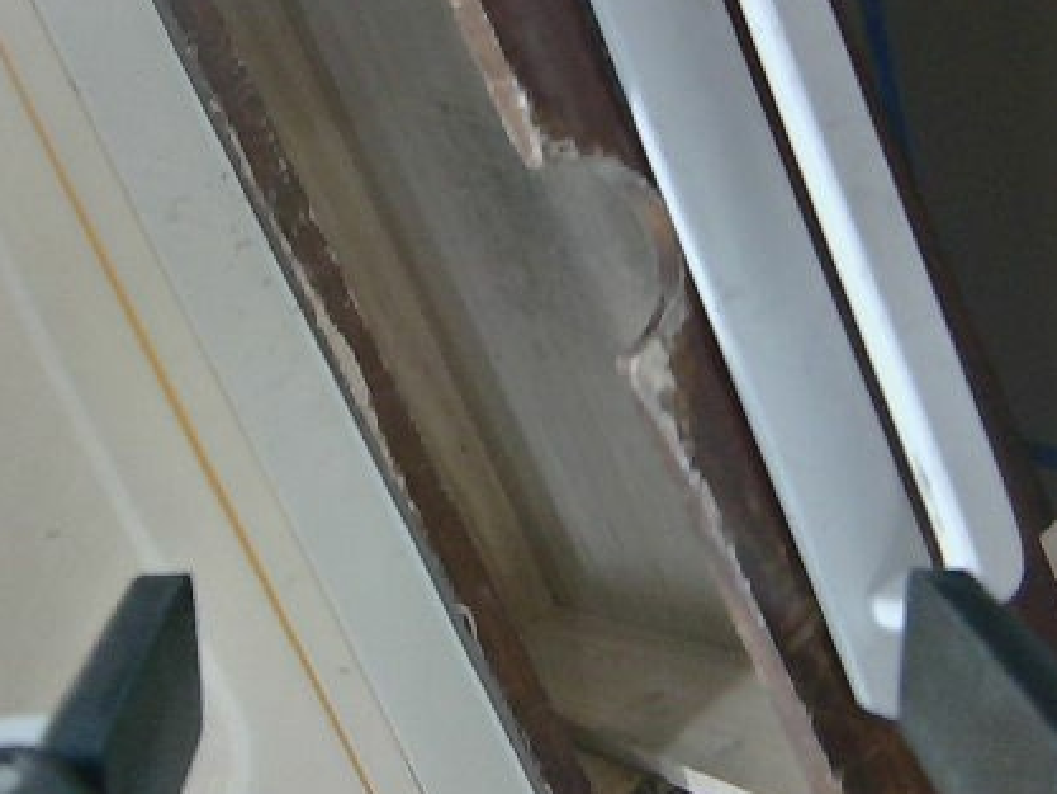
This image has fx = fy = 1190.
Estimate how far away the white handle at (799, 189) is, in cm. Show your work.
True span ≈ 3.8 cm
Opposite edges: (679, 234), (883, 159)
Apparent span = √((883 − 679)² + (234 − 159)²) = 217 px
Distance from the camera = focal length × true span ÷ apparent span = 1190 × 3.8 ÷ 217 = 20.8 cm
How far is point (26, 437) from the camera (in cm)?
28.4
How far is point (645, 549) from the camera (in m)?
0.379
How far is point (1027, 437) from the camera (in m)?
0.401
